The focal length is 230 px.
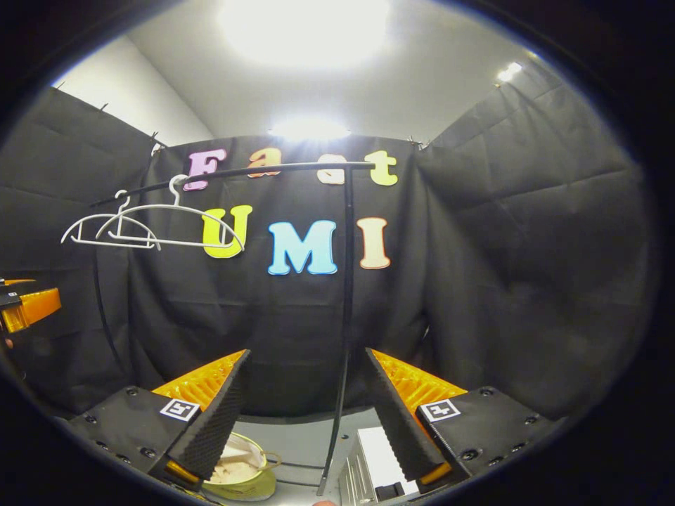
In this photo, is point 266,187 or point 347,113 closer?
point 266,187

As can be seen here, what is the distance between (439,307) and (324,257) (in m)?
0.63

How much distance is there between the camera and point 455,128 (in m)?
0.81

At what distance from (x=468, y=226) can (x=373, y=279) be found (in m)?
0.55

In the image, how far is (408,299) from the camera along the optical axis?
109.1 cm

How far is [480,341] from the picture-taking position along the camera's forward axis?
666 mm

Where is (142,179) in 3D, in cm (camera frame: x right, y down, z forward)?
(-130.2, -59.4, 102.2)

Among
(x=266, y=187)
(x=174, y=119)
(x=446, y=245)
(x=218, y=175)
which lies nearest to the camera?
(x=218, y=175)

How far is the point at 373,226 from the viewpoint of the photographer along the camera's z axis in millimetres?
1152

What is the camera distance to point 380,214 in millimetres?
1169

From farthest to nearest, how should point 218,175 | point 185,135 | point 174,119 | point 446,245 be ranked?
point 185,135
point 174,119
point 446,245
point 218,175

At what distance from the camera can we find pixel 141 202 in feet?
3.21

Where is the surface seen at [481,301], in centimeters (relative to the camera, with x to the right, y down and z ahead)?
(55.4, 20.1, 70.9)

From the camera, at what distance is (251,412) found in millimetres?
946

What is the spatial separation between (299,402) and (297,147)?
1724 mm

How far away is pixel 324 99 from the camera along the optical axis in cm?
206.2

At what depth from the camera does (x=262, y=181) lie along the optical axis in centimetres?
117.1

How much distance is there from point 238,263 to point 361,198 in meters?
0.76

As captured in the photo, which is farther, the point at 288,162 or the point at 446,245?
the point at 288,162

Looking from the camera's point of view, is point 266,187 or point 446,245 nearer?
point 446,245

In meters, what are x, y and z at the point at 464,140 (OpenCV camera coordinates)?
(0.576, -0.554, 0.760)

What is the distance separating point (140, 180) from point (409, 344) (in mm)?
2059

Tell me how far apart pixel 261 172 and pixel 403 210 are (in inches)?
35.25
